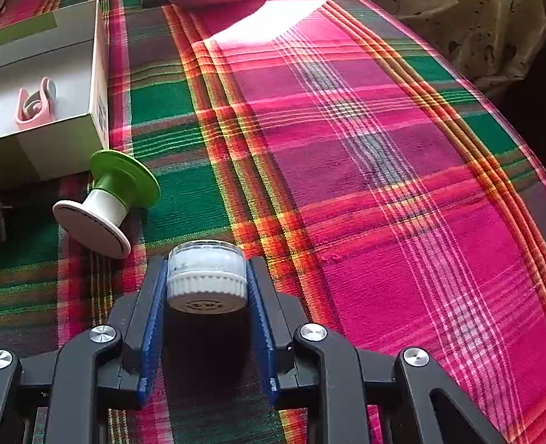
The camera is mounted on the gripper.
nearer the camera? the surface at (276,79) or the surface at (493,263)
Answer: the surface at (493,263)
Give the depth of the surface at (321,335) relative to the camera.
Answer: ~3.3 inches
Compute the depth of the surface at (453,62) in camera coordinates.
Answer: ~21.5 inches
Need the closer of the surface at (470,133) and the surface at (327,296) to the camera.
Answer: the surface at (327,296)
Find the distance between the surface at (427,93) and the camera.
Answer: ~8.5 inches
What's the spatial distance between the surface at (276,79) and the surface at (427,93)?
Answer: ~4.3 inches
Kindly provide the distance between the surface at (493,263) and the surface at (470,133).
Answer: ~3.7 inches
